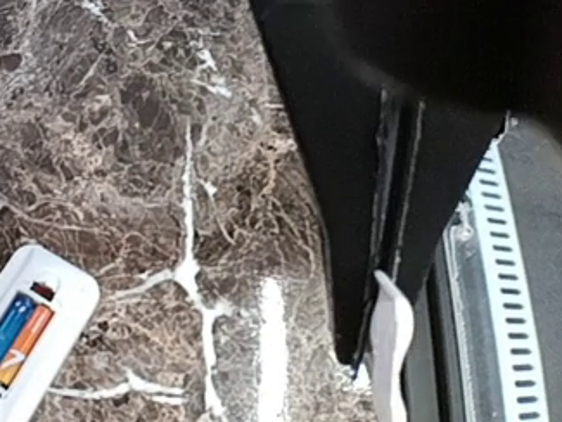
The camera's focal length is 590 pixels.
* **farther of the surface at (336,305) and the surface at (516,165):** the surface at (516,165)
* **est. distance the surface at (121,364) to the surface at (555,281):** 30.8 cm
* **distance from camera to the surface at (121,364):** 28.5 cm
